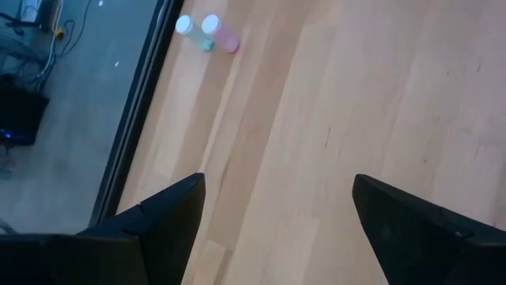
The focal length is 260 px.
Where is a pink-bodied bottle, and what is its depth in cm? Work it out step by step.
Location: (224, 36)
Opposite edges: (205, 18), (237, 49)
Apparent size = √((237 - 205)² + (49 - 18)²) = 45 px
Actual size ≈ 6.3 cm
Distance = focal length · actual size / apparent size = 260 · 6.3 / 45 = 36.4 cm
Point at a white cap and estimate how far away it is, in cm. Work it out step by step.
Location: (211, 23)
Opposite edges: (203, 31), (217, 17)
Apparent size = √((217 - 203)² + (31 - 17)²) = 20 px
Actual size ≈ 2.6 cm
Distance = focal length · actual size / apparent size = 260 · 2.6 / 20 = 33.8 cm
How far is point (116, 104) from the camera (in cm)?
193.2
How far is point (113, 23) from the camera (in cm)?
214.9
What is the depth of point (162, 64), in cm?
45.8
